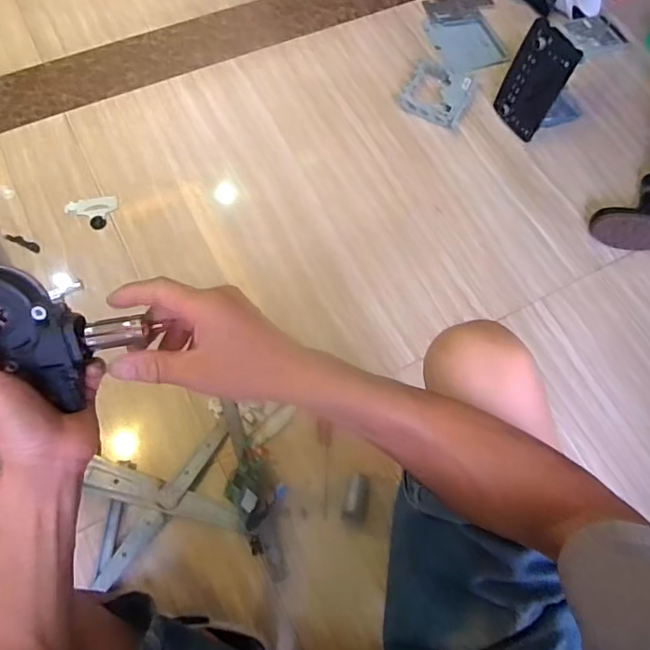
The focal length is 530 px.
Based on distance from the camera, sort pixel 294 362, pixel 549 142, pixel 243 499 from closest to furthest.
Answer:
1. pixel 294 362
2. pixel 243 499
3. pixel 549 142

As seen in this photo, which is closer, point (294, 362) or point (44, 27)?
point (294, 362)

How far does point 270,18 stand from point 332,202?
1.552 feet

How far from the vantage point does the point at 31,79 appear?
1078mm

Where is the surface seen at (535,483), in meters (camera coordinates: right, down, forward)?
(0.150, 0.112, 0.377)

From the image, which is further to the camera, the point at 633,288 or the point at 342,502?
the point at 633,288

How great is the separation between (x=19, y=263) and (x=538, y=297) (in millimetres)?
929

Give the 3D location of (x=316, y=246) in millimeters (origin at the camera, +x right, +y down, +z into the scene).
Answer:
(-16, -145, 974)

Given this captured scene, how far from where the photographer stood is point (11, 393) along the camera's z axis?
0.35 m

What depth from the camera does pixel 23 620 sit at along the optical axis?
1.088 ft

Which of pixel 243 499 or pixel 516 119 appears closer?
pixel 243 499

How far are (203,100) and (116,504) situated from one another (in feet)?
2.60

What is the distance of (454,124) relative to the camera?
1075mm

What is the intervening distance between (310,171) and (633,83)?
756 mm

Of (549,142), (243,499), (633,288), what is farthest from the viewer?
(549,142)

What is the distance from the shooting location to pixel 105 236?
3.150 feet

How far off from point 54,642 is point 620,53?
143.2cm

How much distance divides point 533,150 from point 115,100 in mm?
852

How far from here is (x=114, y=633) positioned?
42.6 centimetres

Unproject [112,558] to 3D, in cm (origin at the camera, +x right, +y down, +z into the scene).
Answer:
(-30.1, 33.1, 75.3)

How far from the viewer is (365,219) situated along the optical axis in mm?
1011

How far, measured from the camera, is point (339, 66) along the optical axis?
1.11m

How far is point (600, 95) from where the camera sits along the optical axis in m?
1.12
